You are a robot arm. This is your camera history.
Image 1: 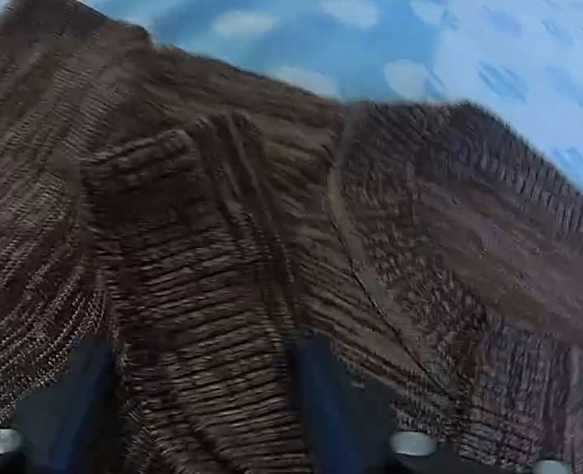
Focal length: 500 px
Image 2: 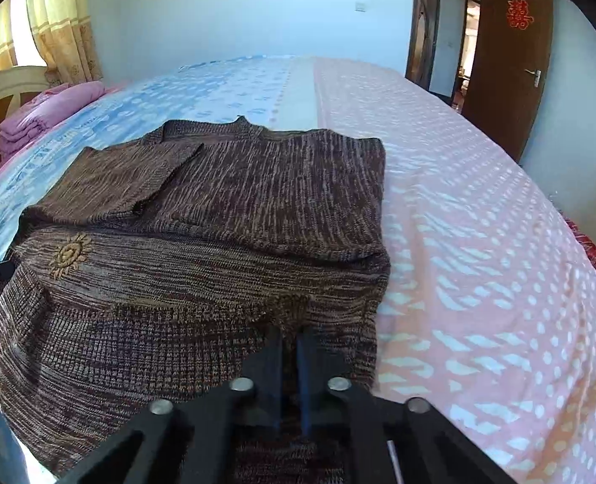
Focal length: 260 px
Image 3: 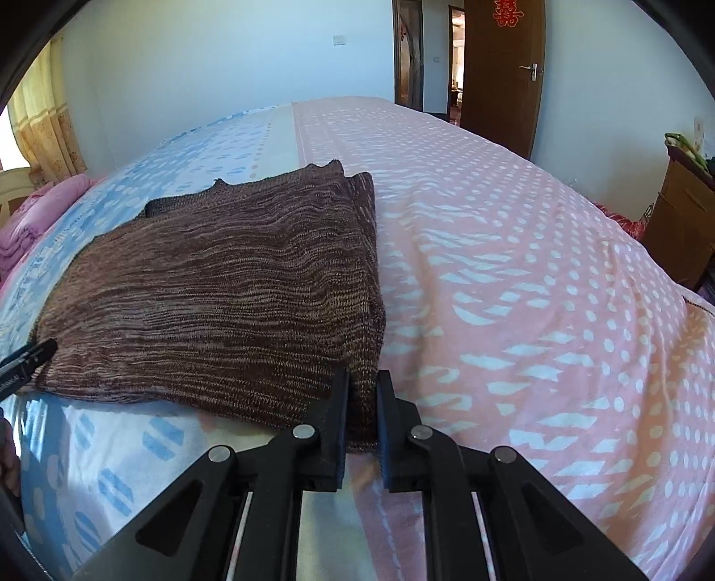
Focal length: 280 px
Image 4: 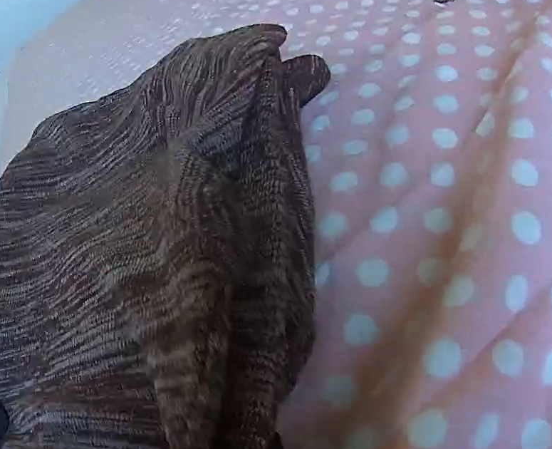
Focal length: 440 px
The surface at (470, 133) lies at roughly 0.164 meters from the camera.
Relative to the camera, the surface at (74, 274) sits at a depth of 0.177 meters.
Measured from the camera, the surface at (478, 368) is 0.100 meters away.
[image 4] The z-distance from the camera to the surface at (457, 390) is 0.097 meters.
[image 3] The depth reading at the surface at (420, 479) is 0.063 meters.
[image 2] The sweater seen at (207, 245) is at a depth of 0.172 meters.
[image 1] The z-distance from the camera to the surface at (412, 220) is 0.156 meters.
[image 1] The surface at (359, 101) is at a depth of 0.178 meters.
